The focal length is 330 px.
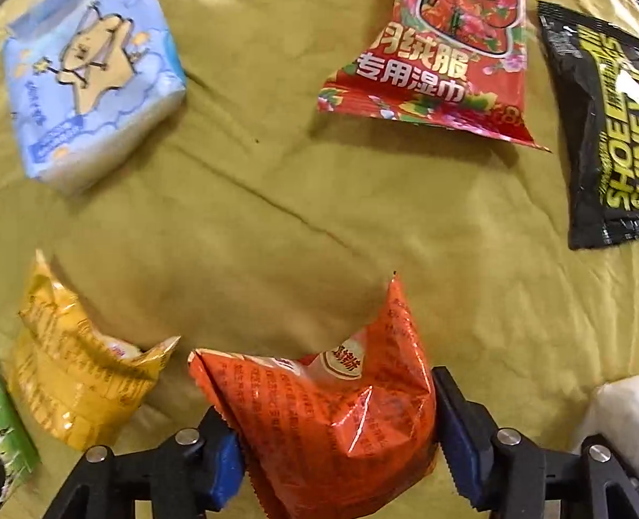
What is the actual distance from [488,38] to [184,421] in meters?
0.177

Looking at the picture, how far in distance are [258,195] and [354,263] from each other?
3.5 cm

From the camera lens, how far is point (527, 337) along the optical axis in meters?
0.101

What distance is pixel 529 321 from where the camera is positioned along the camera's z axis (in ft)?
0.329

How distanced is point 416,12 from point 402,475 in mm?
143

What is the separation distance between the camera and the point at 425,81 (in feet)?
0.289

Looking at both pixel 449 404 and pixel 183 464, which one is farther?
pixel 449 404

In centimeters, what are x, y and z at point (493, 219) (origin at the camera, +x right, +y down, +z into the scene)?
(5.7, -1.4, 9.7)

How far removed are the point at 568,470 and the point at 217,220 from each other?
0.395 ft

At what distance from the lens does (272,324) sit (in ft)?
0.326

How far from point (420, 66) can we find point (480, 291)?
7.6 centimetres

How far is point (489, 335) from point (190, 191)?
110 millimetres

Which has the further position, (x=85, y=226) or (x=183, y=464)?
(x=85, y=226)

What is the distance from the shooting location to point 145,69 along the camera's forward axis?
88mm

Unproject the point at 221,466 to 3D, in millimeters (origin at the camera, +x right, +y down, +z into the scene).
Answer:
(-25, 50, 66)

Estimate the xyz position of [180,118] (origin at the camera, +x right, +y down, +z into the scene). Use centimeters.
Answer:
(-4.5, -4.6, 9.3)

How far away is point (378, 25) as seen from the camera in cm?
9.0

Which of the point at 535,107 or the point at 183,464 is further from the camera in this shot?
the point at 535,107

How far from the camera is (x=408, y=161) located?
96 mm

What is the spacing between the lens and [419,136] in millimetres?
96

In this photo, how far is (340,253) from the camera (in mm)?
97
